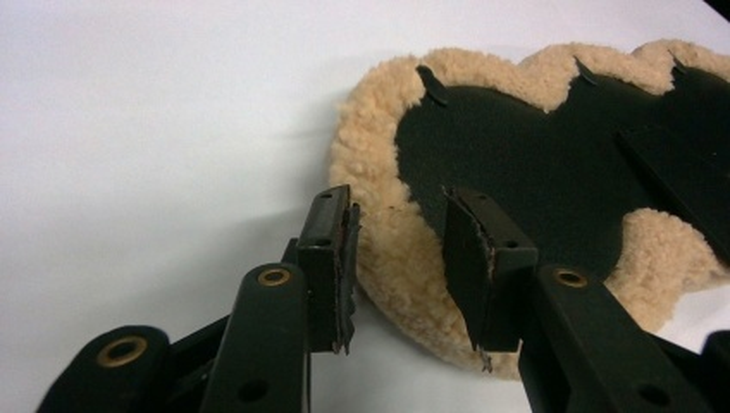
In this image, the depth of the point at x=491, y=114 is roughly 6.0 in.
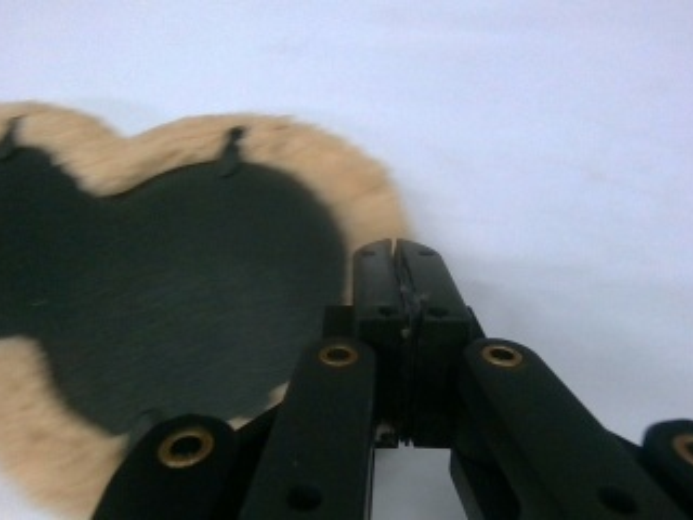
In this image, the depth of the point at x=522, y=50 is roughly 8.6 in.
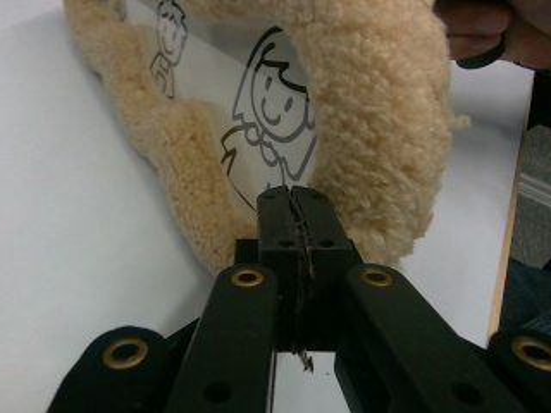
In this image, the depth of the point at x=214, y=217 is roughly 6.7 in.
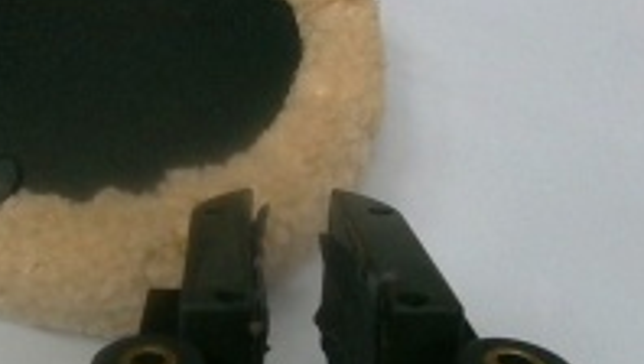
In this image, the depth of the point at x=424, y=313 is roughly 2.9 in.
